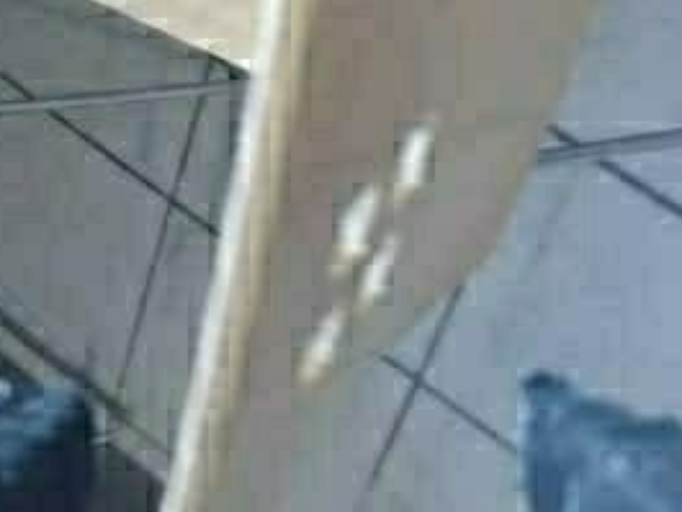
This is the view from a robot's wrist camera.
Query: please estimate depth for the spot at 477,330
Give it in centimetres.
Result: Roughly 130.8 centimetres.
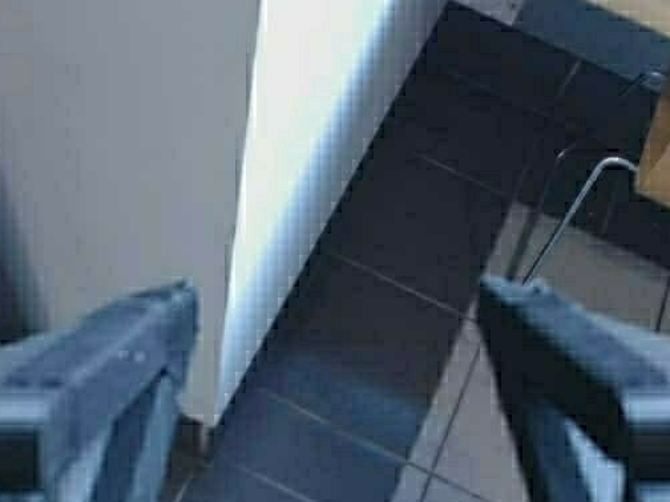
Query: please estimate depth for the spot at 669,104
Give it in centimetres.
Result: Roughly 125.5 centimetres.
